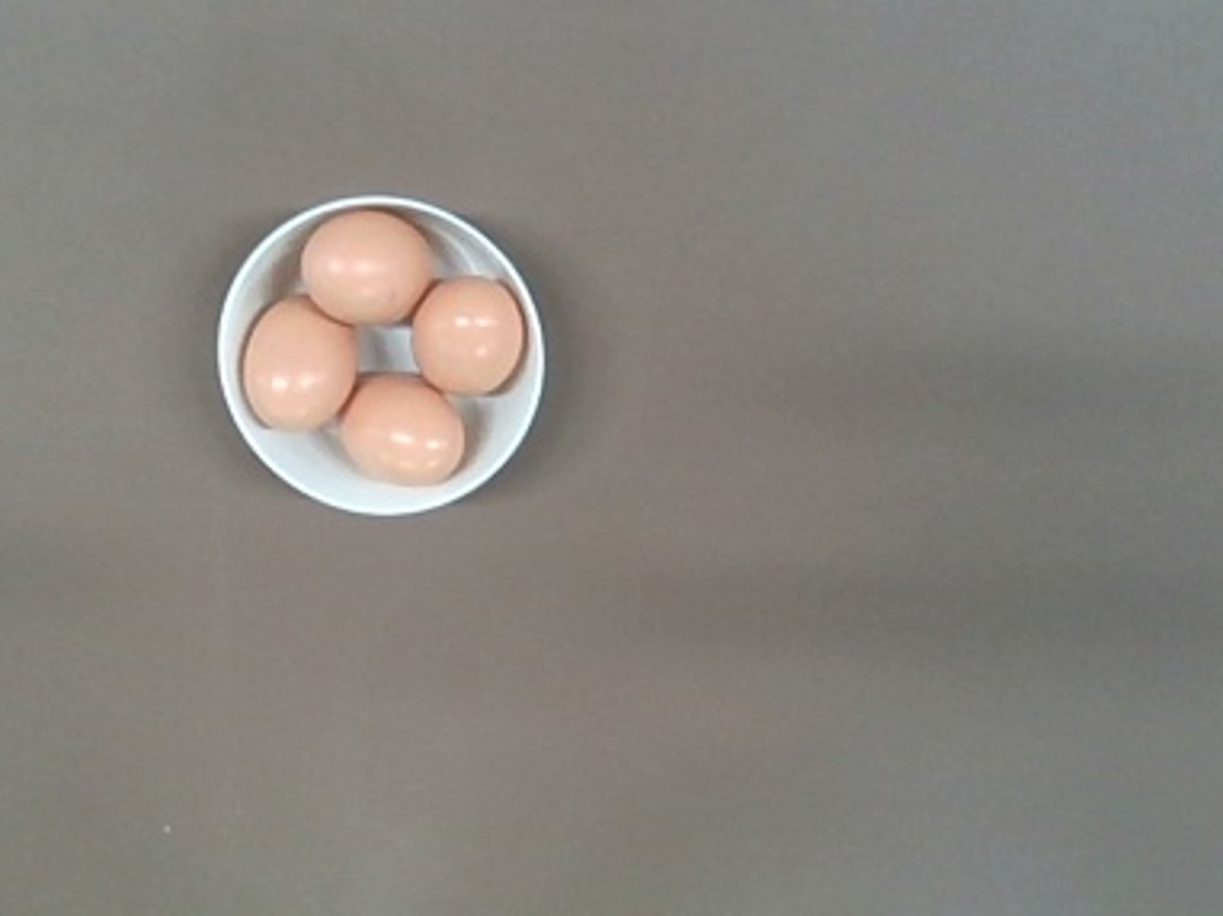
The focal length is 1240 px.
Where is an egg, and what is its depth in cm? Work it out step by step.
Location: (369, 264)
Opposite edges: (302, 265), (433, 265)
Size in pixels = 433 - 302 = 131 px
Actual size ≈ 4.7 cm
Depth = focal length × actual size / size in pixels = 1240 × 4.7 / 131 = 44.5 cm
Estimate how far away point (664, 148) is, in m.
0.471
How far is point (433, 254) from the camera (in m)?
0.471
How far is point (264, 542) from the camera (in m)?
0.535
